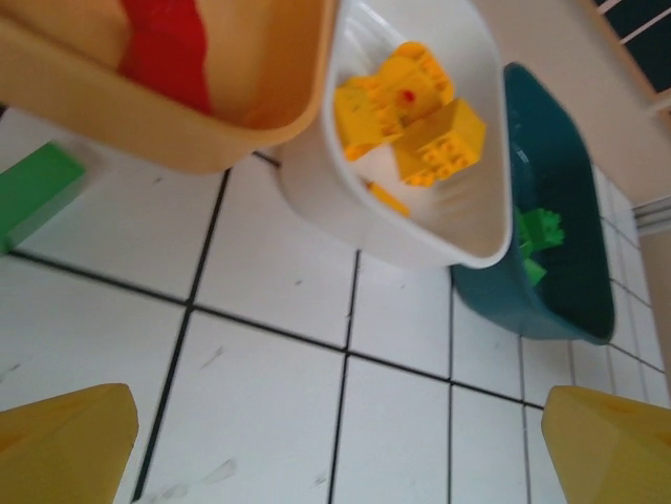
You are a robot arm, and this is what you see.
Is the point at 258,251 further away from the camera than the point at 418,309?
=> no
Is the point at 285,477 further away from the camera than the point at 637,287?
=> no
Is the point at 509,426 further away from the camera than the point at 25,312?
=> yes
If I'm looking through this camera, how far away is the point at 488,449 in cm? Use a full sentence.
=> The distance from the camera to the point at 488,449 is 31.0 cm.
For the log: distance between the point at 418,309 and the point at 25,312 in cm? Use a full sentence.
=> distance from the point at 418,309 to the point at 25,312 is roughly 23.3 cm
